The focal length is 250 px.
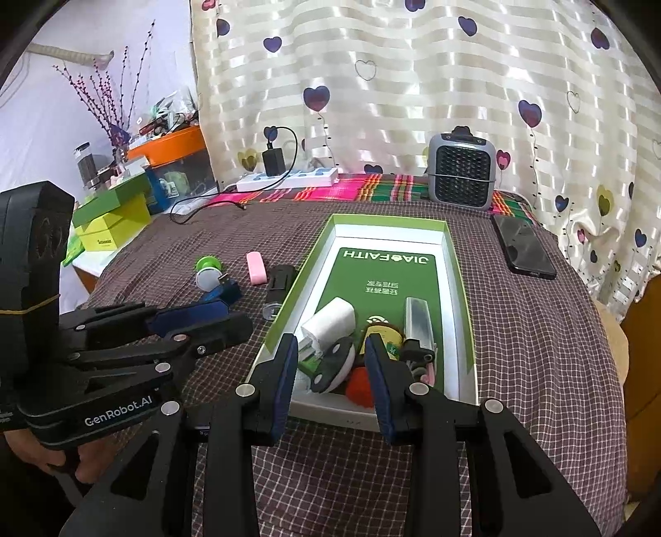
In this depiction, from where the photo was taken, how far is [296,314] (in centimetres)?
22.5

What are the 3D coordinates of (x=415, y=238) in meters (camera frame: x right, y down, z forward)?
(0.111, -0.050, 0.310)

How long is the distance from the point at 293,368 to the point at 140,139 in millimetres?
798

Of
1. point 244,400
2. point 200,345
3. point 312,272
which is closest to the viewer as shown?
point 244,400

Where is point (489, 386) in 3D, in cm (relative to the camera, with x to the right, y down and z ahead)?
(12.4, 8.4, 15.4)

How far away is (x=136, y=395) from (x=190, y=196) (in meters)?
0.719

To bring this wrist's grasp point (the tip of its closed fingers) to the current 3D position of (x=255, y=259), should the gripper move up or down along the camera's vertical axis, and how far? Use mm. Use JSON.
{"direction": "up", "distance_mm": 57}

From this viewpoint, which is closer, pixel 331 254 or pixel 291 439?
pixel 291 439

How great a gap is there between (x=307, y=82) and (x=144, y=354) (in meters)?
0.619

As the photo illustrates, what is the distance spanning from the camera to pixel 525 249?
272mm

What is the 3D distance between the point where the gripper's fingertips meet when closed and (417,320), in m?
0.091

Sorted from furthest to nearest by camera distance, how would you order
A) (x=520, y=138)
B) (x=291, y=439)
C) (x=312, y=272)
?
(x=520, y=138) > (x=312, y=272) > (x=291, y=439)

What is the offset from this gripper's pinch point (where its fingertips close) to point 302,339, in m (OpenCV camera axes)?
(-0.024, 0.017, 0.082)

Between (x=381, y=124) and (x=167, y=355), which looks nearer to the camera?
(x=167, y=355)

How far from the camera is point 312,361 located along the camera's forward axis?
187 millimetres

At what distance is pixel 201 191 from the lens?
671 millimetres

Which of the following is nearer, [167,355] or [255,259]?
[167,355]

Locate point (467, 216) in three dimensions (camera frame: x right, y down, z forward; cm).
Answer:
(23.5, -10.3, 37.9)

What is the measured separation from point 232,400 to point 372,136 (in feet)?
1.961

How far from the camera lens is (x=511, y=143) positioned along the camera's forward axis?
405mm

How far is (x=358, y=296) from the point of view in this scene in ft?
0.815

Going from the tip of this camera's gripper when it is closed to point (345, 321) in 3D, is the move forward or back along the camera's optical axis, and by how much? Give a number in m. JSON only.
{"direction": "forward", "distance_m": 0.065}

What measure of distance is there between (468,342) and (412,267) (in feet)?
0.436

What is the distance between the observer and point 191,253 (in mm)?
371

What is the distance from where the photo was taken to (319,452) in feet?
0.451

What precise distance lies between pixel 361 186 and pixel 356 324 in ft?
1.279

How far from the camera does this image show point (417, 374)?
159mm
